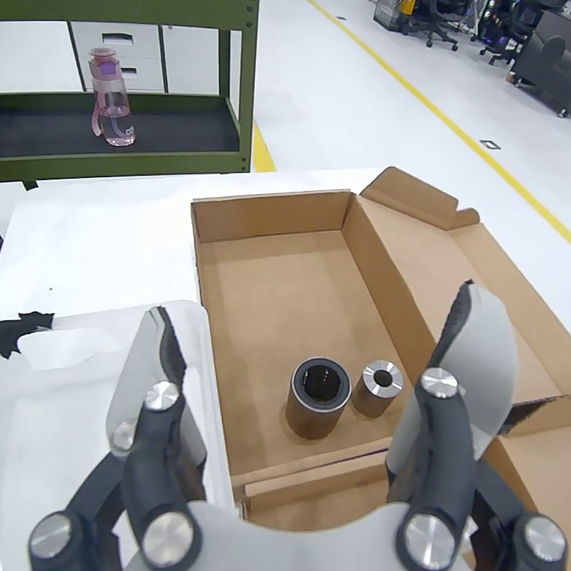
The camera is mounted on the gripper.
(1) Set the gripper width for the cylindrical bearing seen at (312, 386): how wide is it, in metres?
Solution: 0.048 m
(2) Range to the cylindrical bearing seen at (312, 386), in metres?
Solution: 0.313 m
